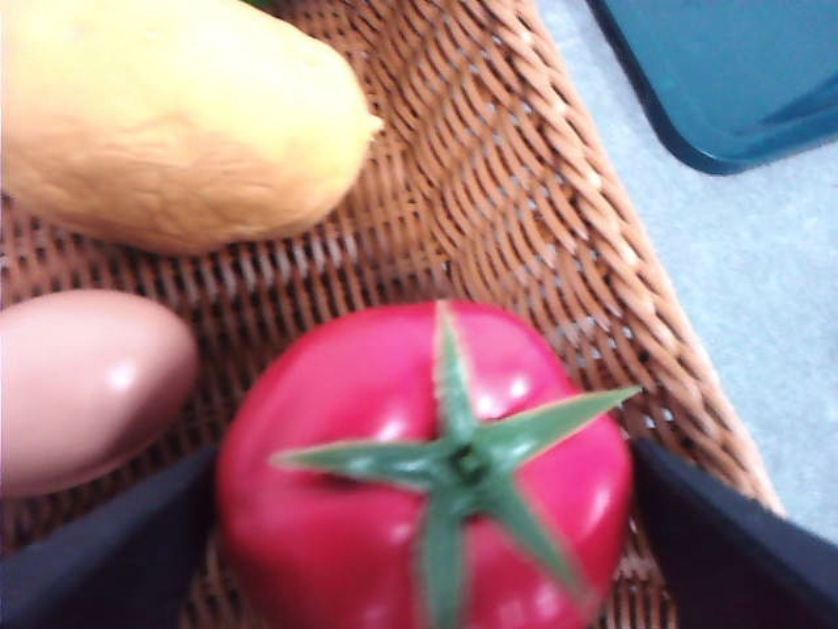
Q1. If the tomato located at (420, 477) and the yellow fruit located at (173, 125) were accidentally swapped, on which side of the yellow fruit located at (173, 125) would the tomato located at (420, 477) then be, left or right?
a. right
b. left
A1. b

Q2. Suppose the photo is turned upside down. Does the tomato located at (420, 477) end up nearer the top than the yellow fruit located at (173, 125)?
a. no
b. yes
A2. b

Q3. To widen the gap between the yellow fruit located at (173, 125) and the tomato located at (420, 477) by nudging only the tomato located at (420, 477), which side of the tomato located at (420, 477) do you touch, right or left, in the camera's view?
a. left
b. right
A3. a

